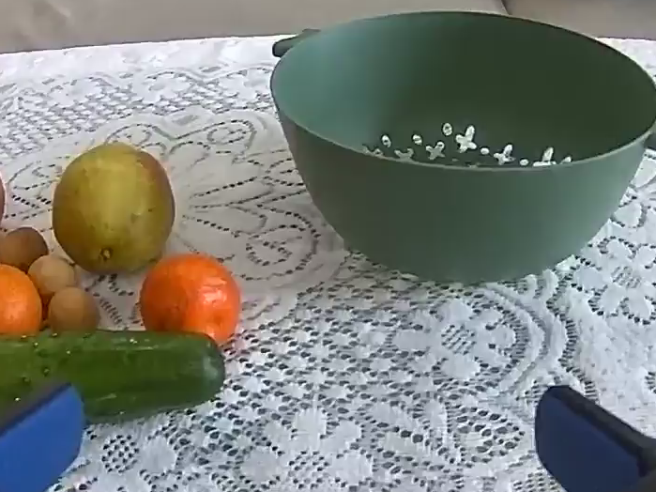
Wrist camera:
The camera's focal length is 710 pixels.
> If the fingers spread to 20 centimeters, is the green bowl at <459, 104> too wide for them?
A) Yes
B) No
B) No
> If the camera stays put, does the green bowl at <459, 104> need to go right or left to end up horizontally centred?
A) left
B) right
A) left
